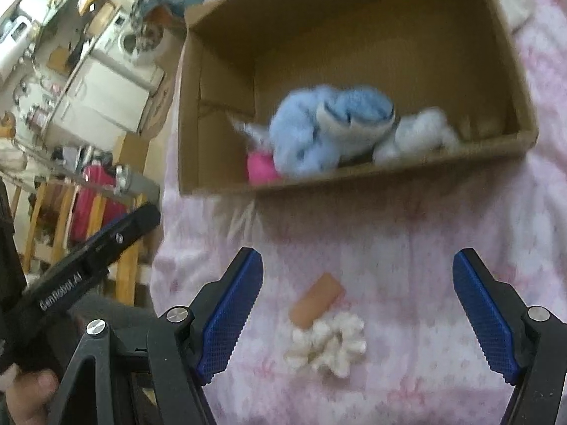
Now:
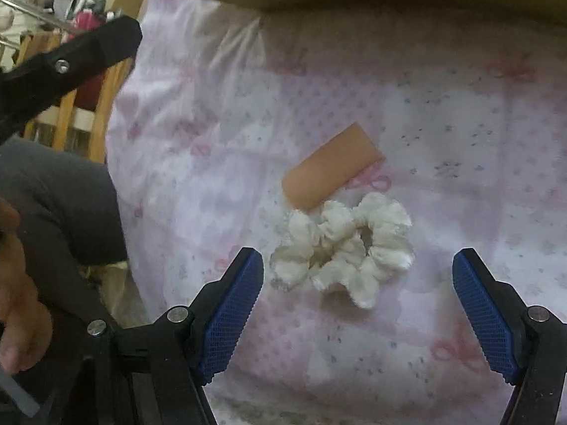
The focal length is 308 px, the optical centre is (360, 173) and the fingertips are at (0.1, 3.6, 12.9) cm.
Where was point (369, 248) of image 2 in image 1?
[341, 343]
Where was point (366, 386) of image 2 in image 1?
out of view
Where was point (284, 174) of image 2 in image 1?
[289, 309]
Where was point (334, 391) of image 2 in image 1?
out of view
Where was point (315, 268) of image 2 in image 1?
[313, 361]
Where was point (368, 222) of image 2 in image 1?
[339, 329]
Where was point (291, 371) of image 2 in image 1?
out of view
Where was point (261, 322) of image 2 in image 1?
[286, 400]
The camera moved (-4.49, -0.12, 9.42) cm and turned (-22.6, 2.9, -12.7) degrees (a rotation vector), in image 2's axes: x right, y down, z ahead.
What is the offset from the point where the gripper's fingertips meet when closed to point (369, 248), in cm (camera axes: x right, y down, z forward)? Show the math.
In image 1: (341, 343)
Lens distortion: too large to triangulate
Depth ≈ 13.0 cm
Right of the camera = (x - centre x) * depth / focal length = (369 - 360) * 13.0 / 308 = 0.4 cm
Down from the camera = (y - centre y) * depth / focal length = (248 - 173) * 13.0 / 308 = 3.2 cm
Offset = (right, down, depth) - fingertips = (0.4, 3.2, 13.0) - (0.1, 3.6, 12.9) = (0.3, -0.4, 0.1) cm
Between the fingers? yes
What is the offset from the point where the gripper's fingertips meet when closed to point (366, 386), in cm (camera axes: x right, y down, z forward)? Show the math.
In image 1: out of view, so can't triangulate
Depth ≈ 11.2 cm
Right of the camera ≈ 0.3 cm
Down from the camera ≈ 9.4 cm
Offset = (right, down, depth) - fingertips = (0.3, 9.4, 11.2) - (0.1, 3.6, 12.9) = (0.2, 5.8, -1.7) cm
Between the fingers? no
